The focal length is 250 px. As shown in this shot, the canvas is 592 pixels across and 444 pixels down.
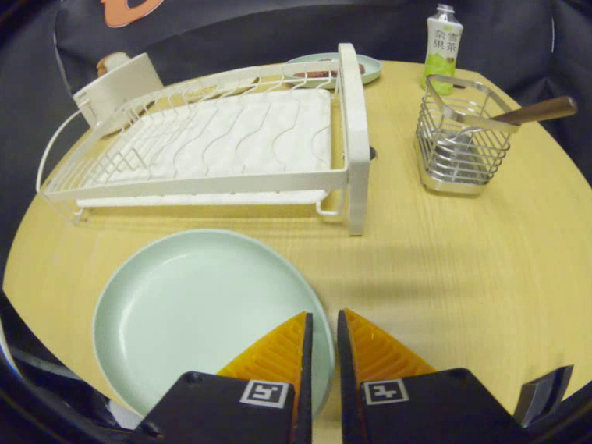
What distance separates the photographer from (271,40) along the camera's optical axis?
51.9 cm

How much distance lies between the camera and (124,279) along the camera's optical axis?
17.9cm

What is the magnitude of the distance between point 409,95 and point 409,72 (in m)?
0.166

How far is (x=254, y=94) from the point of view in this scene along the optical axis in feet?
1.219

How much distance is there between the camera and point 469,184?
192mm

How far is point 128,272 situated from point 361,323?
0.194 metres

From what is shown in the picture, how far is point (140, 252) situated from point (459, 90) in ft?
1.901

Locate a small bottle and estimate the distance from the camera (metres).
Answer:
(443,45), 0.243 metres

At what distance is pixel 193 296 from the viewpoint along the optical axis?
0.180 m

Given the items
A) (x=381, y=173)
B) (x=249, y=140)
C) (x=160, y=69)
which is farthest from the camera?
(x=160, y=69)

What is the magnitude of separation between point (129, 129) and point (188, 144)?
0.666ft

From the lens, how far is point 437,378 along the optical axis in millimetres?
58

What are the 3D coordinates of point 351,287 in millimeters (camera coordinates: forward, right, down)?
(171, 38, 54)

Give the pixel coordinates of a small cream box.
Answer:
[118, 87]

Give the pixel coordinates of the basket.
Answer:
(461, 143)

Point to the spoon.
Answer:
(531,112)

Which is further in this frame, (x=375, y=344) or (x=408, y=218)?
(x=408, y=218)

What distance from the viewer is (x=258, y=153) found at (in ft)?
0.913

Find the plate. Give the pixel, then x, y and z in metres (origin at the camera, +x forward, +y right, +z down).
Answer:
(192,310), at (0.172, -0.082, 0.079)

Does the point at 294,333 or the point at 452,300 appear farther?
the point at 452,300

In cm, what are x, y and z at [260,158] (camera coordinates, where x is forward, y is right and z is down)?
(27.1, -4.0, -8.0)

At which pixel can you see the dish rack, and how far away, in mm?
(222, 139), 311 mm

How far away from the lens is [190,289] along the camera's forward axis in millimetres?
183
